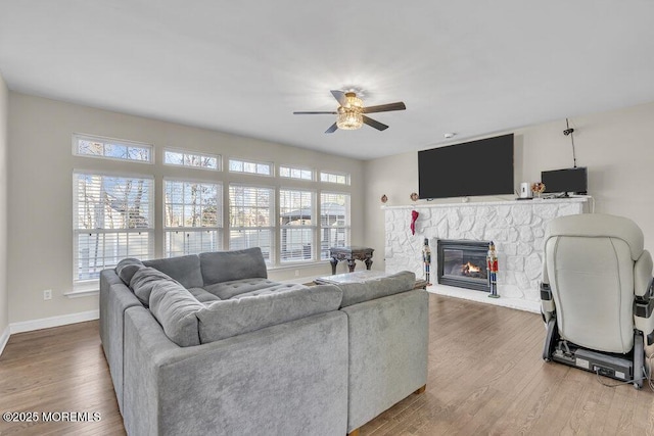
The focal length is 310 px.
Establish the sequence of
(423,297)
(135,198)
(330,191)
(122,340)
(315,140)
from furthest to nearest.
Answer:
(330,191) → (315,140) → (135,198) → (423,297) → (122,340)

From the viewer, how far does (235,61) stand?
2.81m

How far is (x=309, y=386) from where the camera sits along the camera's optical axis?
5.19 feet

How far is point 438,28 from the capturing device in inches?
91.4

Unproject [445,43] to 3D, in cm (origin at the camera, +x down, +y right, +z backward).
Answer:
(-141, 96, -251)

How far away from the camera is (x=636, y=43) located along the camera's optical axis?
251 cm

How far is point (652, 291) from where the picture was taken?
247cm

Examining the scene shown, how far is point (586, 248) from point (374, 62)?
2.37m

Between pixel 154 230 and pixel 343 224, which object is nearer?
pixel 154 230

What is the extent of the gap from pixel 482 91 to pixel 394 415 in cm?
330

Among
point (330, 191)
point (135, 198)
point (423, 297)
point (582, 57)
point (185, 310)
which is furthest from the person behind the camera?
point (330, 191)

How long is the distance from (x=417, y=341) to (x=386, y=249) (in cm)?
437

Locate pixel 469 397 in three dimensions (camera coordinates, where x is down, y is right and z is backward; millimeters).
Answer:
(1306, 1035, -2254)

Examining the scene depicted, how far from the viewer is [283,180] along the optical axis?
5867 millimetres

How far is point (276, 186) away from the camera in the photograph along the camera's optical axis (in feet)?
18.9

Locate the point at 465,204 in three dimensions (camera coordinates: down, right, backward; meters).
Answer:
(-0.23, 2.36, -5.29)

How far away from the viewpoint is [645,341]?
99.7 inches

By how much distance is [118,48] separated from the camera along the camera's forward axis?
8.46ft

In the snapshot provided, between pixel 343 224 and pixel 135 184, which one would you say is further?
pixel 343 224

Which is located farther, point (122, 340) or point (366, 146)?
point (366, 146)

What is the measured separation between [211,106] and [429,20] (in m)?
2.75

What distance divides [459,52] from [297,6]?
1438 mm

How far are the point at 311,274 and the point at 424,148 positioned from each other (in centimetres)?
332
